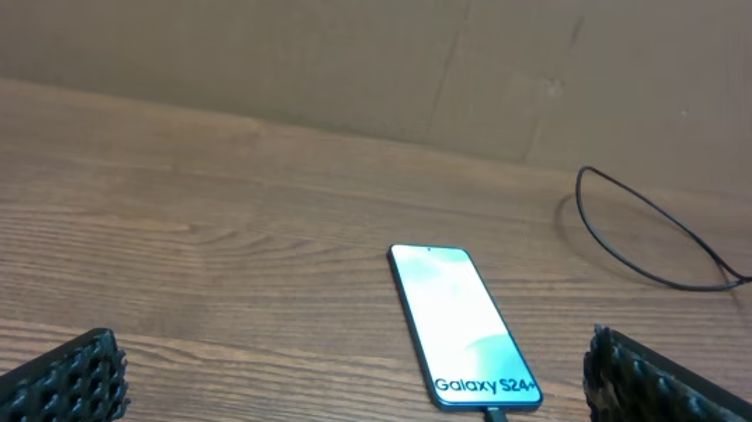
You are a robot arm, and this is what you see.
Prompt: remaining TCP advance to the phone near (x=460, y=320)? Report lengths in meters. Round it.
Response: 0.19

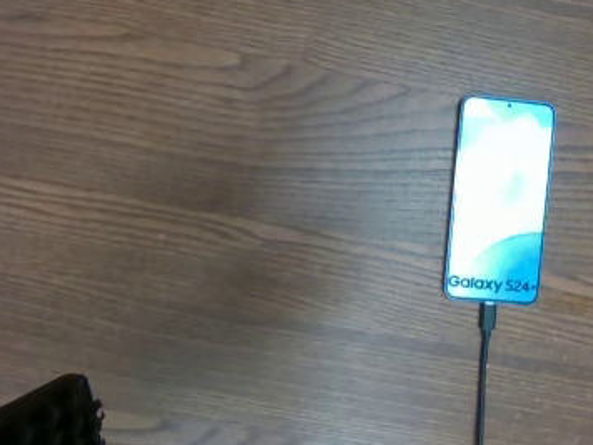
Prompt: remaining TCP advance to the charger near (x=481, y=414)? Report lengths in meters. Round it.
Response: 0.25

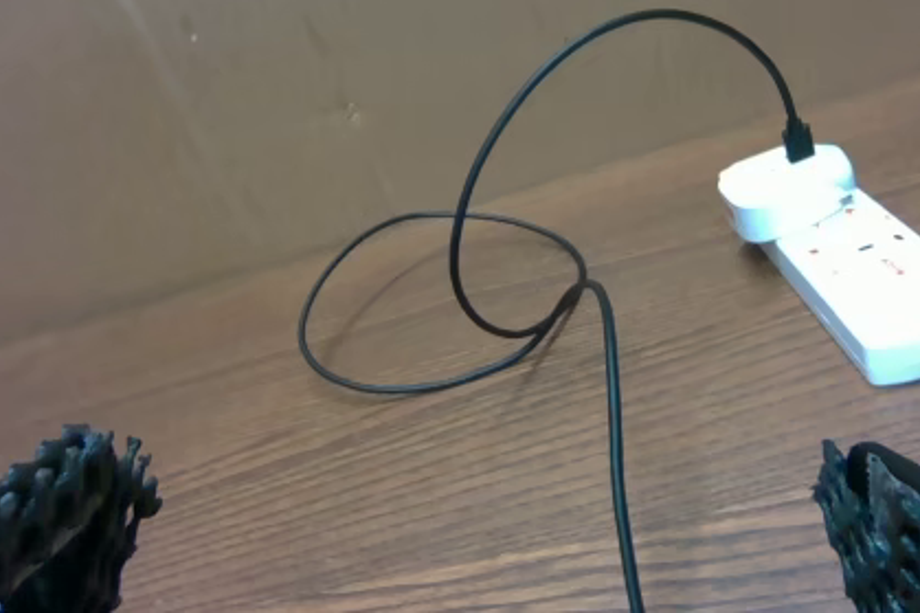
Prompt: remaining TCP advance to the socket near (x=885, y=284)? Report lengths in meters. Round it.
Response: 0.22

